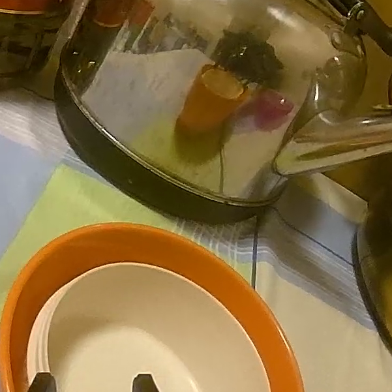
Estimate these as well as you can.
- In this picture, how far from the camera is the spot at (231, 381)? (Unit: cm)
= 23
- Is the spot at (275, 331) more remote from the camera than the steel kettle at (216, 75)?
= no
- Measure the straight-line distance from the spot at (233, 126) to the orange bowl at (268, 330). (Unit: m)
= 0.15
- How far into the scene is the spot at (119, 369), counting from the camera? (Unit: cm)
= 23
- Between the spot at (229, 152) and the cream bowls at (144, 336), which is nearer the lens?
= cream bowls at (144, 336)
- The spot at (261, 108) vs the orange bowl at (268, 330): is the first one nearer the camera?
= no
